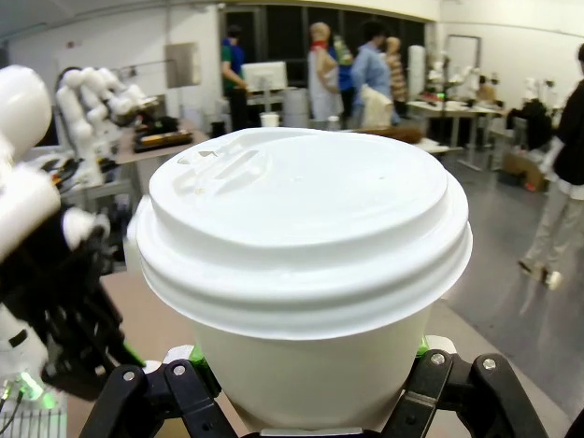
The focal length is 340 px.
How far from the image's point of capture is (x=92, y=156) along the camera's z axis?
179.7cm

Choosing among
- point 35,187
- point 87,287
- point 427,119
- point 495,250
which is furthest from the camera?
point 427,119

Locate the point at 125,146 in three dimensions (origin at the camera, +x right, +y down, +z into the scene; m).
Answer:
(-1.131, -0.501, 2.097)

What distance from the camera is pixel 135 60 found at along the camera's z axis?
501.9 cm

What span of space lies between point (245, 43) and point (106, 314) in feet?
20.583

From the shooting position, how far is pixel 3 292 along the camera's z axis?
0.165m

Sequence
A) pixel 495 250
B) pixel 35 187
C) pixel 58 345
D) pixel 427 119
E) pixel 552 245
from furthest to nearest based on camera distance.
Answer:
pixel 427 119 → pixel 495 250 → pixel 552 245 → pixel 58 345 → pixel 35 187

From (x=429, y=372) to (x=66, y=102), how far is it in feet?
6.946

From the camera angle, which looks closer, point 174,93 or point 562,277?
point 562,277

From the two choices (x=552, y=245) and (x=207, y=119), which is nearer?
(x=552, y=245)

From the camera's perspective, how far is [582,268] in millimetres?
2119

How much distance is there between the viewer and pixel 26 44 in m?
3.943

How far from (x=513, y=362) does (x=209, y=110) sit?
5.917 metres

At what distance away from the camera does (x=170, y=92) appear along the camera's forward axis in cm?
550.8

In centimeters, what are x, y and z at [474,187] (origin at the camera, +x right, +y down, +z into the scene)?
(220.7, -39.3, 371.4)

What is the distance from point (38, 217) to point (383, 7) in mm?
7564

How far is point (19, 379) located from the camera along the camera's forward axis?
21.48 inches

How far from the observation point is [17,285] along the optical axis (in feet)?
0.565

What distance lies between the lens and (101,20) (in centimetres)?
442.2

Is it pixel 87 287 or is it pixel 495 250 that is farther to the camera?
pixel 495 250

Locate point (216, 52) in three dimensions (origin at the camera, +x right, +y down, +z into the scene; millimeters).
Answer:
(-1360, -3002, 5541)

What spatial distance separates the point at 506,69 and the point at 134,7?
6880 millimetres

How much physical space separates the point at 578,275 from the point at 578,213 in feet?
2.154
